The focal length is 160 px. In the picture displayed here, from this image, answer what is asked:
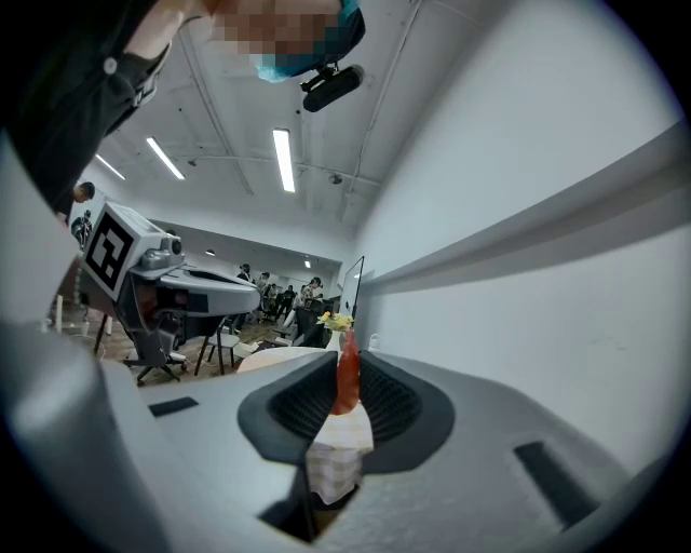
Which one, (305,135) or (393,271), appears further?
(305,135)

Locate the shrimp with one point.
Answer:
[348,373]

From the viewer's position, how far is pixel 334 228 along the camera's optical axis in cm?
368.6

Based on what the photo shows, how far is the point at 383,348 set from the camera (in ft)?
4.921

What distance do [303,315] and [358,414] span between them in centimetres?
177.9

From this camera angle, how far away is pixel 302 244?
349.4 cm

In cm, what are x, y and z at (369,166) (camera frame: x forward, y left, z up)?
(208.4, -31.8, 153.6)

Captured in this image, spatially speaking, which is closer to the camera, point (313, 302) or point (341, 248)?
point (313, 302)

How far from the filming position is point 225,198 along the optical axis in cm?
329.8

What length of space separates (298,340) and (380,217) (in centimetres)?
182.8

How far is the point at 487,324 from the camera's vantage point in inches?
22.33

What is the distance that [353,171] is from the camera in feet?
7.725

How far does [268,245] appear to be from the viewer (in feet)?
11.332

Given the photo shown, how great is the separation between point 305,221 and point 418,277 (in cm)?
307.8

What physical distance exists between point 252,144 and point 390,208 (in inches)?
101.46

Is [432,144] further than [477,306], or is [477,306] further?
[432,144]

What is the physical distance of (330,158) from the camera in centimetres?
217.8

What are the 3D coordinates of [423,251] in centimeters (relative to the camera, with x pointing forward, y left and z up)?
(93.8, -46.5, 14.1)
